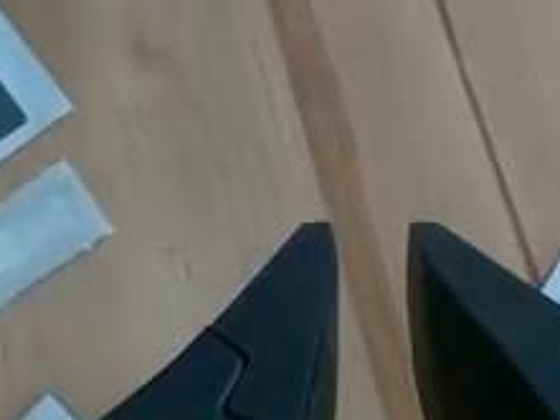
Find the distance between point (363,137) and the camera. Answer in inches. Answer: Close to 8.1 in.
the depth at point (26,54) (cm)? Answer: Approximately 20.5 cm.
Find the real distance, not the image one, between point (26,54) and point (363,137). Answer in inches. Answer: Somewhere around 3.4 in.
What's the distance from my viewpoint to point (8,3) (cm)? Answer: About 20.8 cm.
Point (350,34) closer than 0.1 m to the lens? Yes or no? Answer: No.
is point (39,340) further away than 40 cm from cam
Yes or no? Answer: No.
